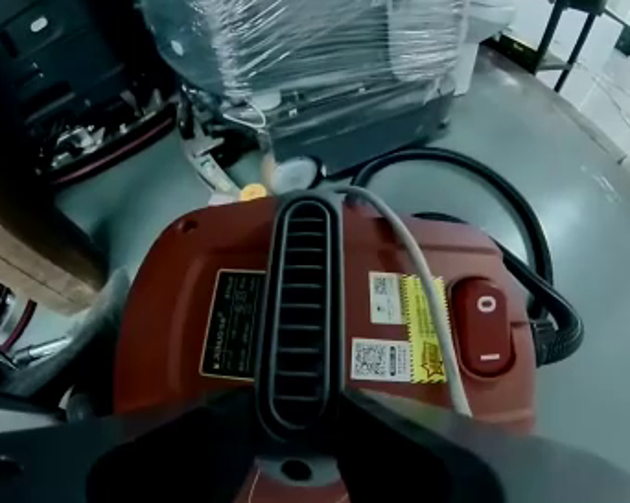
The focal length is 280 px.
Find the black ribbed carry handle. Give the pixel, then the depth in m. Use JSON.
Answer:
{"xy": [301, 268], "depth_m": 0.113}

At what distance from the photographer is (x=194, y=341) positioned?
0.124m

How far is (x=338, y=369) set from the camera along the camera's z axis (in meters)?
0.099

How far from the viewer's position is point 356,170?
2.444 ft

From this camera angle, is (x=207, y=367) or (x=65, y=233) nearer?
(x=207, y=367)

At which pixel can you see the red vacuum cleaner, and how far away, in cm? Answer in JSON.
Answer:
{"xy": [177, 323], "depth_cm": 12.7}

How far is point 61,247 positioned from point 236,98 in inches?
19.24

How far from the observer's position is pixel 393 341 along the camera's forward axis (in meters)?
0.137

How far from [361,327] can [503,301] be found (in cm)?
8.5

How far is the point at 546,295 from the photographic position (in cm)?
44.0

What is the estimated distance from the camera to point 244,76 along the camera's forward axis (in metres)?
0.422

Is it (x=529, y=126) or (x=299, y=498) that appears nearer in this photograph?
(x=299, y=498)

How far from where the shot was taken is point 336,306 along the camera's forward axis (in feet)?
0.351

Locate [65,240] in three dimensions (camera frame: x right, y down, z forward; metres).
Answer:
(-0.552, -0.026, 0.486)

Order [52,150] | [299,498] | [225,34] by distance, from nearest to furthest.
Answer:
[299,498] → [225,34] → [52,150]

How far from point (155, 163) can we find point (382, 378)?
3.155 feet

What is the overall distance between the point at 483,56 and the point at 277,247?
174.6 cm

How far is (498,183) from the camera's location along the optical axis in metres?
0.715

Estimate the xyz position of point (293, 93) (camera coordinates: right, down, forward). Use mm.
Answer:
(-37, -298, 482)
